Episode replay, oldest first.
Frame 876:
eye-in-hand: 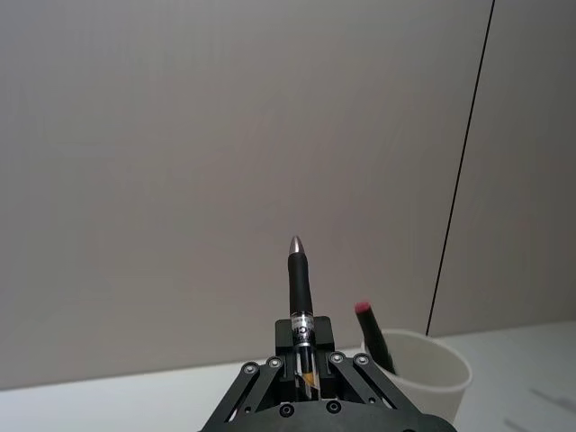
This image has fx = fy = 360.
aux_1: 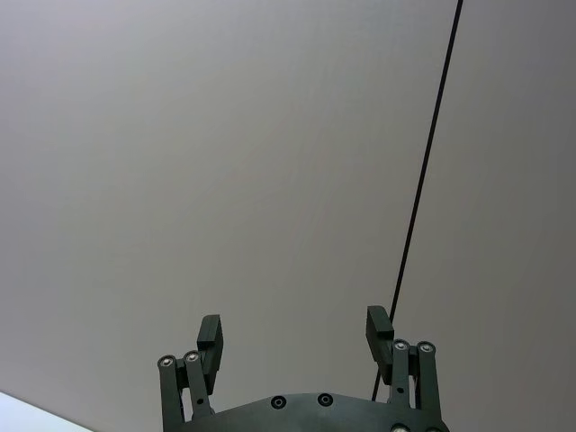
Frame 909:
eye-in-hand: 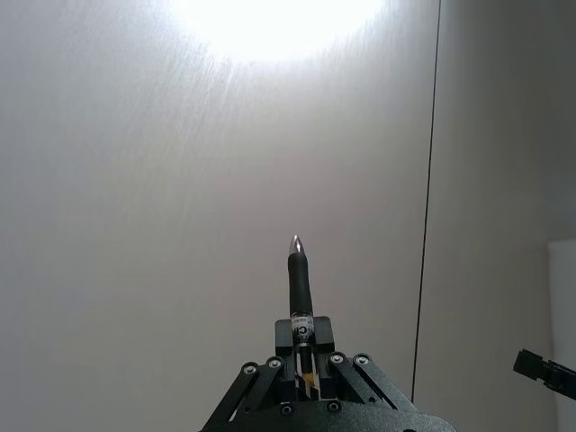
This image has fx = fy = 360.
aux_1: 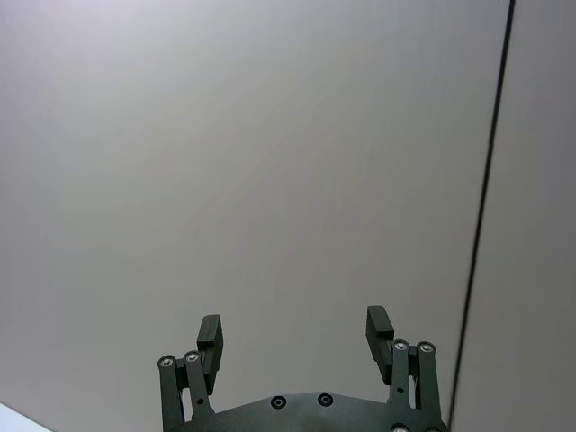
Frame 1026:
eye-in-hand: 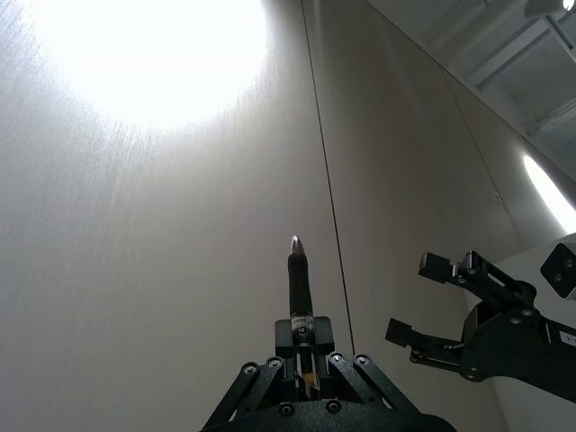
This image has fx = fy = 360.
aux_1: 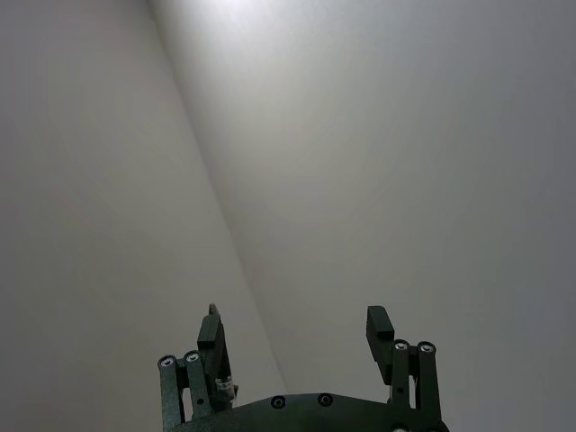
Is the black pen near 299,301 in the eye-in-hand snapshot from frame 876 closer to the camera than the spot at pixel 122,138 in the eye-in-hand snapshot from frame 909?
Yes.

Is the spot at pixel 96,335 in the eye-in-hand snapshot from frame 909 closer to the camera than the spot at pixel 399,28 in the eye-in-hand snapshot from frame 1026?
Yes.

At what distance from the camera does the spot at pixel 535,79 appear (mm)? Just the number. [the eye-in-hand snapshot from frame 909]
1068

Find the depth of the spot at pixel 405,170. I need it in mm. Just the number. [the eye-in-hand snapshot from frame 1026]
1073

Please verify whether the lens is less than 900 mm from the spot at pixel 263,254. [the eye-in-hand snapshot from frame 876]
Yes.

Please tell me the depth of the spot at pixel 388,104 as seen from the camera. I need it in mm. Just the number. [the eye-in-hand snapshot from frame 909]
664

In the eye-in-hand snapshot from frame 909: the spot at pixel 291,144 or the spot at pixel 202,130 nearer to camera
spot at pixel 202,130

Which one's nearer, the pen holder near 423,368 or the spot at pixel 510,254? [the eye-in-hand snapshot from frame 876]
pen holder near 423,368

